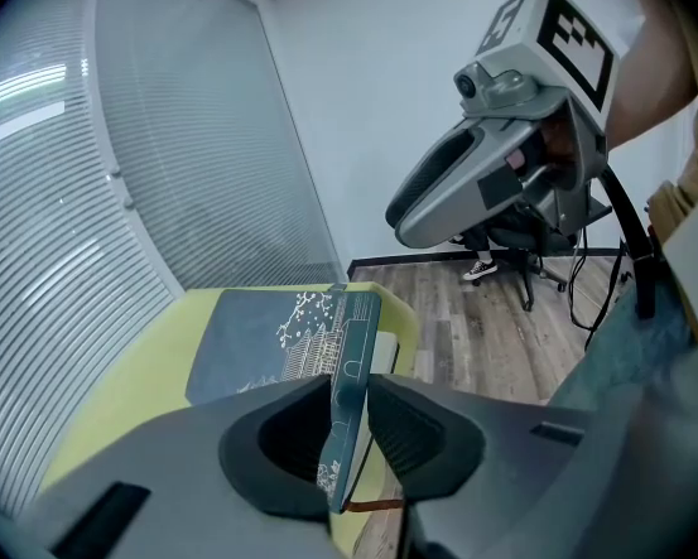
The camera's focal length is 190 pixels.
<question>What's the depth of the lifted cover at (356, 351) in this frame in centimeters?</question>
<answer>11.7</answer>
<question>quick q: the spot at pixel (461, 198) under 20 cm from the cam? Return a boolean.</question>
<answer>true</answer>
<question>How far from the camera would you say the spot at pixel (356, 234) is in centimeters?</question>
<answer>148.2</answer>
<question>Distance of the spot at pixel (346, 154) relative to the lifted cover at (356, 351) in centimeters?</question>
<answer>134.3</answer>
<question>Estimate how far from the lens the spot at pixel (386, 241) is. Give it in centimeters.</question>
<answer>151.5</answer>
<question>Am I right that the spot at pixel (439, 261) is closer to the camera than the spot at pixel (248, 328), or not? Return a boolean.</question>
<answer>false</answer>
<question>How far into the scene is the spot at pixel (240, 302), counting from the camera in centimeters?</question>
<answer>15.9</answer>
